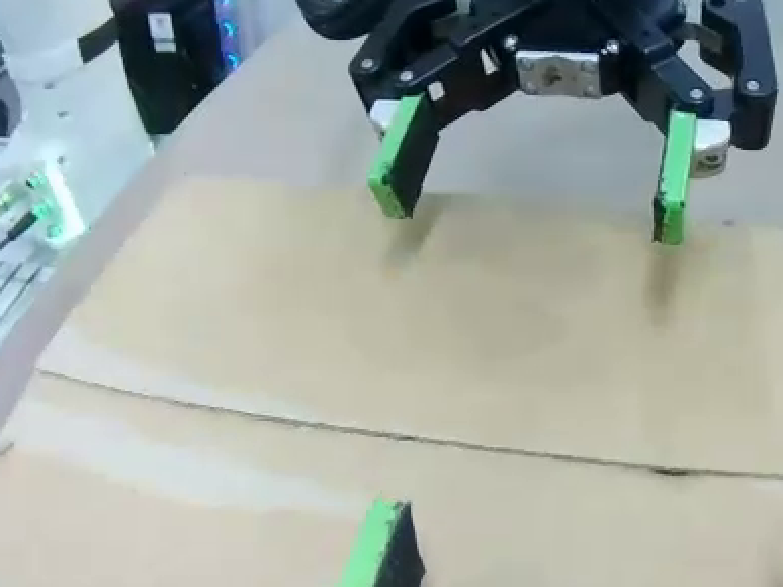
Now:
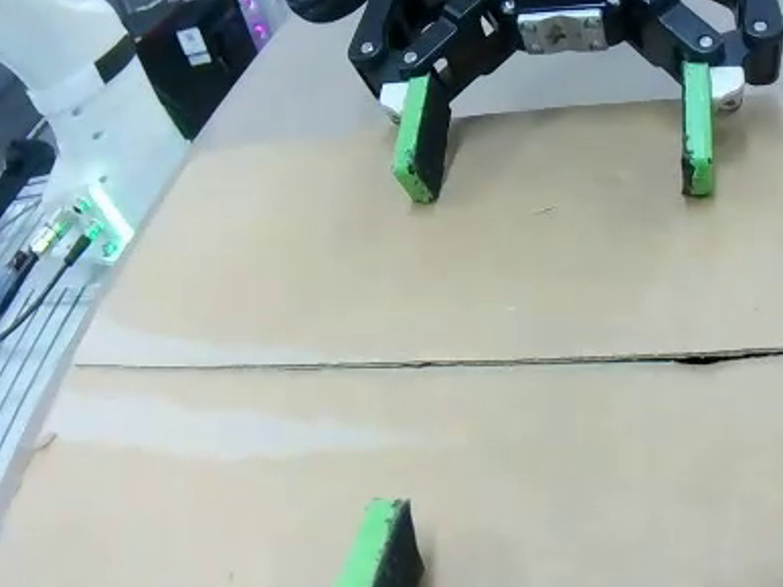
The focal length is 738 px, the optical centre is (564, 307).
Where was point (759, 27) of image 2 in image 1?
moved
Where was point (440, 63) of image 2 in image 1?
moved
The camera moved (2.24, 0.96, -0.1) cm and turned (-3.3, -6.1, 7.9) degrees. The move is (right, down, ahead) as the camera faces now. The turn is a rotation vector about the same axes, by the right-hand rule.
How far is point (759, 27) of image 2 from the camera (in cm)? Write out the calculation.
Match in image 1: it moved, so can't triangulate
Depth by eye ≈ 21.3 cm
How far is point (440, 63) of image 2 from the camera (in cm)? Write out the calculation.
Match in image 1: it moved, so can't triangulate
Depth by eye ≈ 23.5 cm
